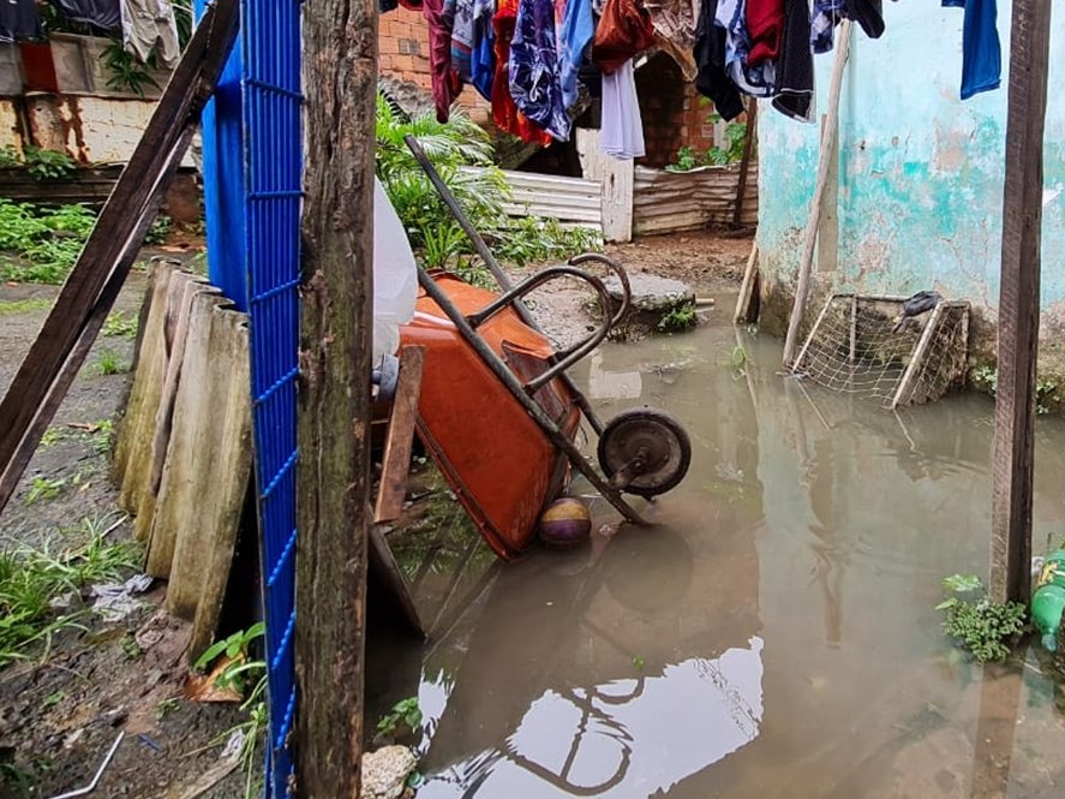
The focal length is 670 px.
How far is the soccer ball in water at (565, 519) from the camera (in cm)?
301.4
